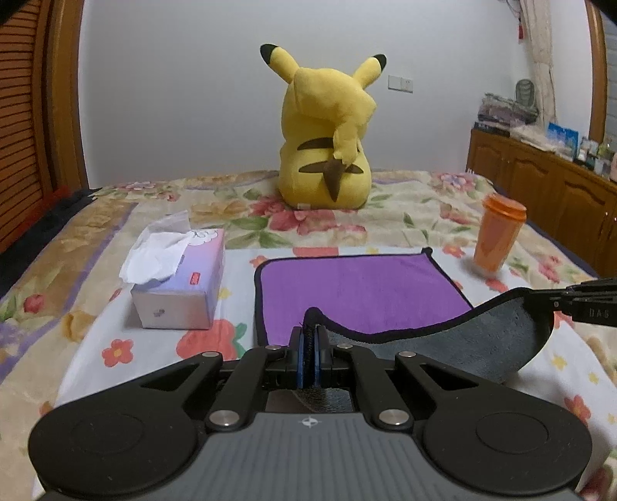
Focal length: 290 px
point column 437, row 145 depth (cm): 169
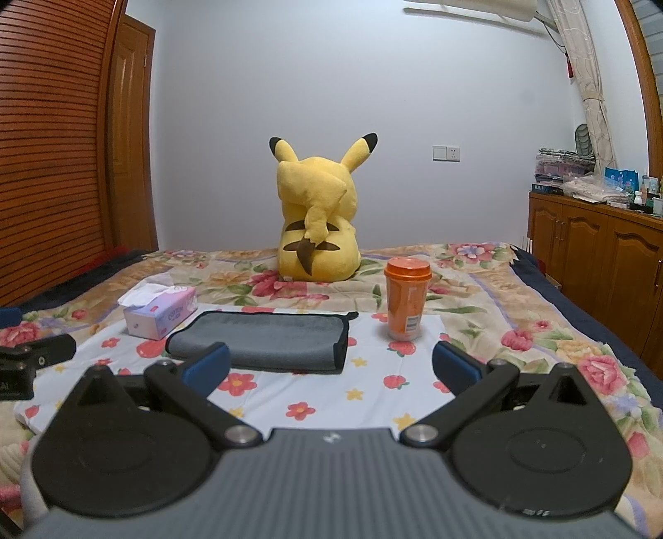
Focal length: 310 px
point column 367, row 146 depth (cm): 92
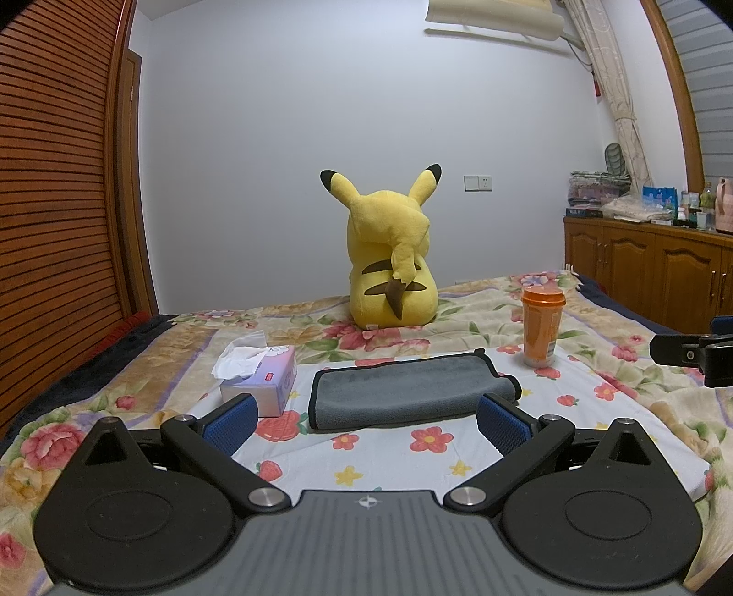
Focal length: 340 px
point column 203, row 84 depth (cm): 148
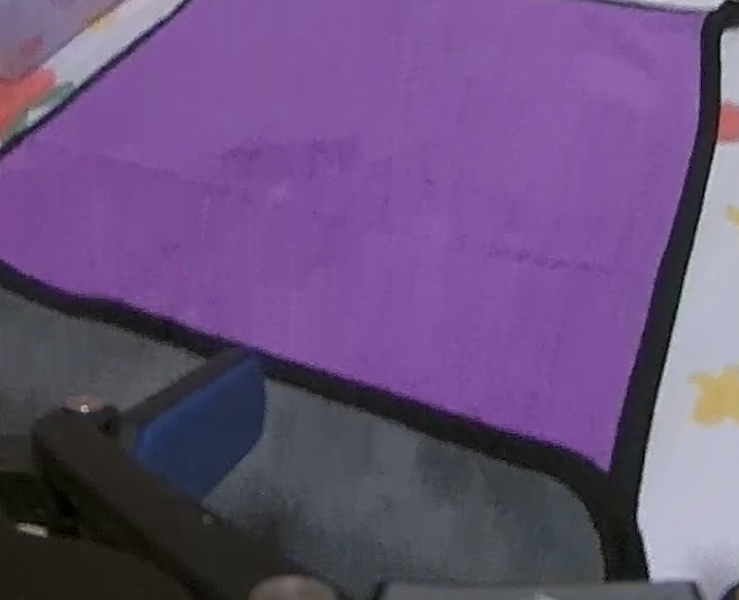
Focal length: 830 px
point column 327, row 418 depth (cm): 24
